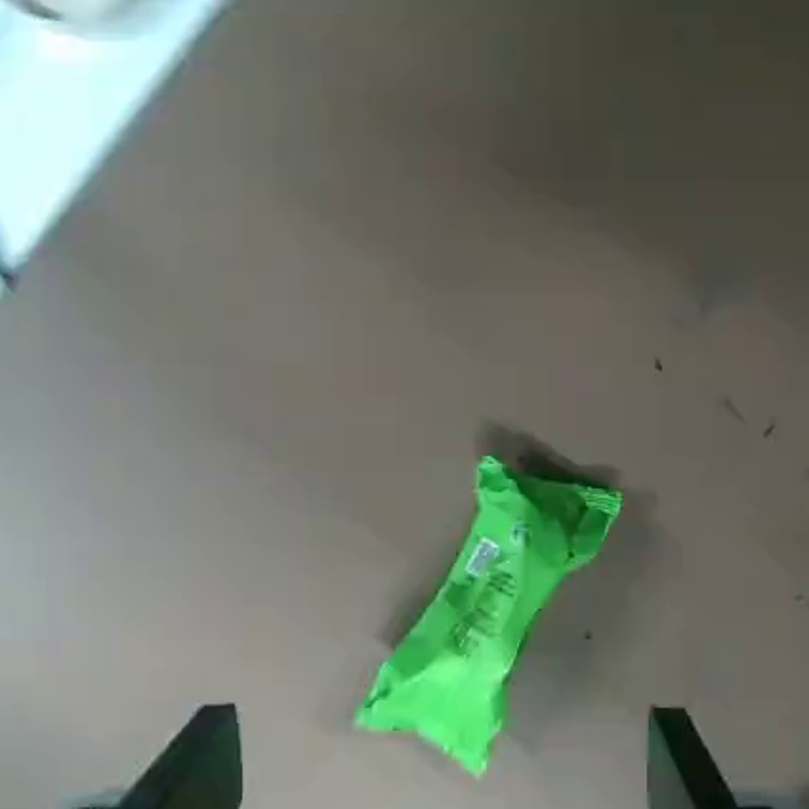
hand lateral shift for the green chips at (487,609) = Right: 0.7 centimetres
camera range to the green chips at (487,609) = 28.7 centimetres
